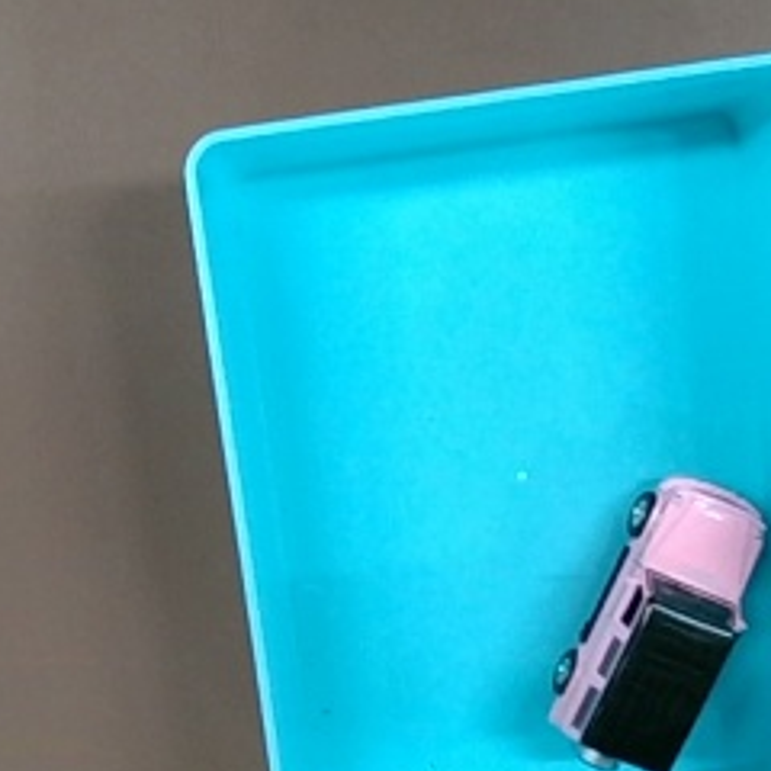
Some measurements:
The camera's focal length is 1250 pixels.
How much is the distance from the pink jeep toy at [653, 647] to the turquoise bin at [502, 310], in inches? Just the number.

6.3

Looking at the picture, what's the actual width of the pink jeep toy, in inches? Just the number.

2.2

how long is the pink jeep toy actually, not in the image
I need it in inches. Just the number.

5.1

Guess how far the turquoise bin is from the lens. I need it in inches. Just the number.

21.7

